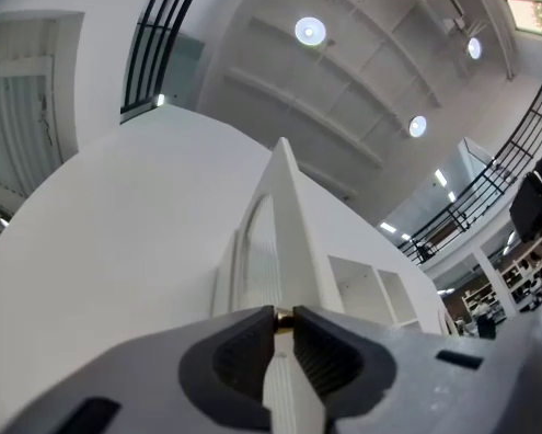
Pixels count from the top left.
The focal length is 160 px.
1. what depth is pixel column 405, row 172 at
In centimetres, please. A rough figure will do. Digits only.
435
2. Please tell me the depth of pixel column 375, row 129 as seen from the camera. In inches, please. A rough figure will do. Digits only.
164
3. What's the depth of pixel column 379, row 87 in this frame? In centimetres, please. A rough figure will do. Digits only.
328
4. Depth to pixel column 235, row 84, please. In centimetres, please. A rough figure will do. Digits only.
340
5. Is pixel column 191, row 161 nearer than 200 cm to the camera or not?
Yes.
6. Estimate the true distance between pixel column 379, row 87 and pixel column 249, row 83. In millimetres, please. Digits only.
3467
